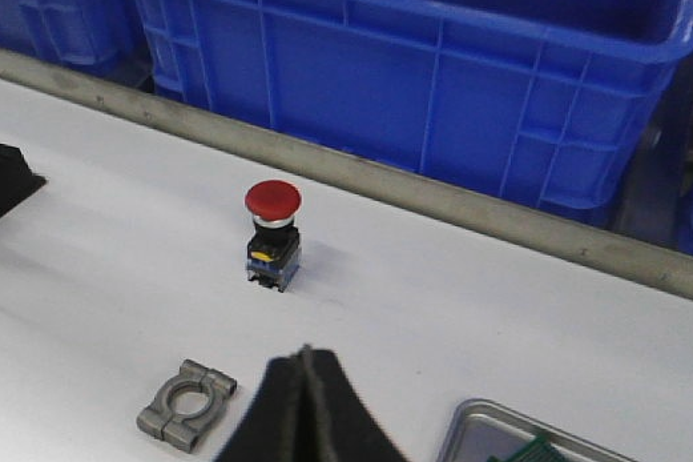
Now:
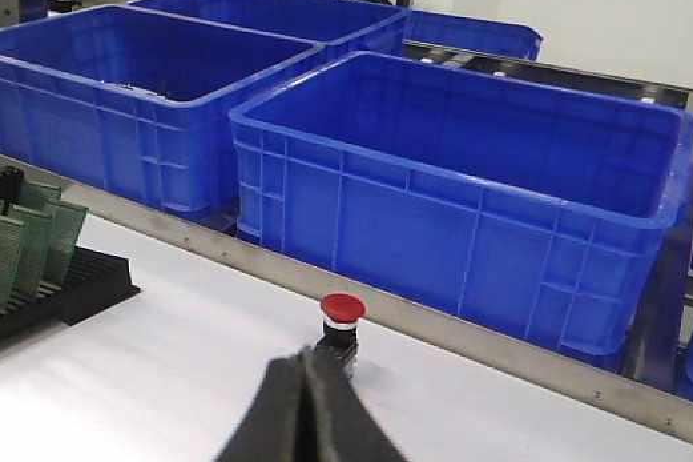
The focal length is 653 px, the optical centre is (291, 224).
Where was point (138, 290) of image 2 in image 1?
[44, 182]
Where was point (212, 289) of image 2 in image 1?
[133, 164]
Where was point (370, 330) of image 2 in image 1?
[321, 196]
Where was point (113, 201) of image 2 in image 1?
[4, 57]
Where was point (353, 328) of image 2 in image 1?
[289, 222]
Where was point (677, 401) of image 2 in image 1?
[676, 256]
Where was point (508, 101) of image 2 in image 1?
out of view
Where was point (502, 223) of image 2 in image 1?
[468, 64]
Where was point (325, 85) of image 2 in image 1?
out of view
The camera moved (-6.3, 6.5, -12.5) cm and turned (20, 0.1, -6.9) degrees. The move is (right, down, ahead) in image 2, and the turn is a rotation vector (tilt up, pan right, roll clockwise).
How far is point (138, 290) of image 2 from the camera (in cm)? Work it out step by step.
Same point in image 1: (44, 182)
Lens distortion: small
Corrected for the turn = (44, 182) rotated by (-20, -0.1, 6.9) degrees = (28, 383)
Shift in x = 28 - 138 = -110 px
Pixels from centre = 28 - 291 = -263 px
Depth = (focal length * move right - pixels from centre * move ahead) / shift = (653 * (-6.3) - (-263) * (-12.5)) / (-110) = (-4113.9 - 3287.5) / (-110) = -7401.4 / (-110) = 67.3 cm
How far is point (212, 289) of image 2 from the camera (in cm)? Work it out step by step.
Same point in image 1: (133, 164)
Lens distortion: small
Corrected for the turn = (133, 164) rotated by (-20, -0.1, 6.9) degrees = (122, 376)
Shift in x = 122 - 212 = -90 px
Pixels from centre = 122 - 291 = -169 px
Depth = (focal length * move right - pixels from centre * move ahead) / shift = (653 * (-6.3) - (-169) * (-12.5)) / (-90) = (-4113.9 - 2112.5) / (-90) = -6226.4 / (-90) = 69.2 cm
